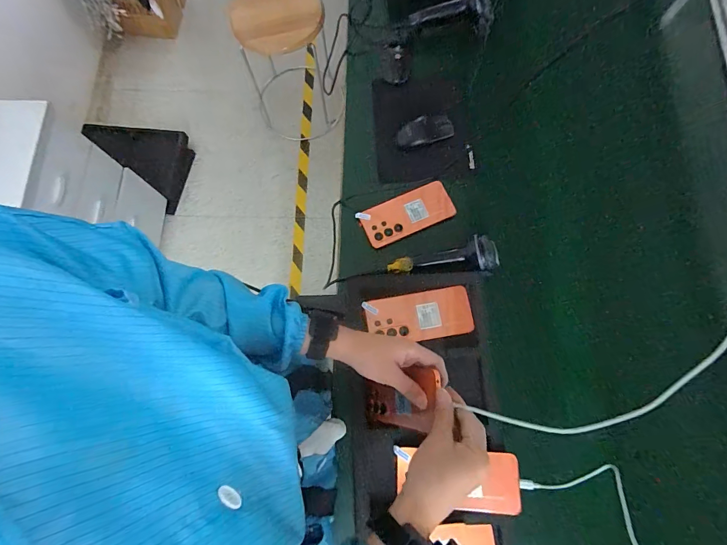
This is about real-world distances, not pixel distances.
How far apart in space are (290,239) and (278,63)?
0.788 metres

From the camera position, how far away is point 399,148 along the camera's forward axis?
0.698 meters

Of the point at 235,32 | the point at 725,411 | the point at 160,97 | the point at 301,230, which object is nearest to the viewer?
the point at 725,411

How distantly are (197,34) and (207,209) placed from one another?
77.1 cm

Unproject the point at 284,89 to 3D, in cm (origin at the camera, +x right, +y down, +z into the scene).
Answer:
(-34.0, -79.1, 155.4)

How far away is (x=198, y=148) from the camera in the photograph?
1.487 m

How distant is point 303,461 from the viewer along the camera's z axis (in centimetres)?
42.7

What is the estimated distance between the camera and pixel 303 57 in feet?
5.134

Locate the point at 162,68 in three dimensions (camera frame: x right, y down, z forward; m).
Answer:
(-0.886, -0.901, 1.590)

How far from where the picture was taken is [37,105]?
0.914m

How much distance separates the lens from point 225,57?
1.505 m

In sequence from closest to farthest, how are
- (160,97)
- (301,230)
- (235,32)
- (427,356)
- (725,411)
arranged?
(427,356) < (725,411) < (235,32) < (301,230) < (160,97)

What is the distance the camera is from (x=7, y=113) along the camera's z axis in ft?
2.933

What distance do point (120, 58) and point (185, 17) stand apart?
1.244 feet

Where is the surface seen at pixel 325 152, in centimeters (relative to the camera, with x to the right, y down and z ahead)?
(-15.9, -50.5, 150.8)

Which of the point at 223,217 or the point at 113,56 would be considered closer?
the point at 223,217

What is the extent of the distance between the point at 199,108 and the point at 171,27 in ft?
1.170

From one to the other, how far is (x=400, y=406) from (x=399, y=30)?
28.78 inches

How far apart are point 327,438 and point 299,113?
55.03 inches

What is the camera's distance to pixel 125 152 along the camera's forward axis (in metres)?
1.439

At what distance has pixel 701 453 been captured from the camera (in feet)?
2.202

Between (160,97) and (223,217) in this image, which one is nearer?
(223,217)

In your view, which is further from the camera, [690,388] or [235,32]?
[235,32]
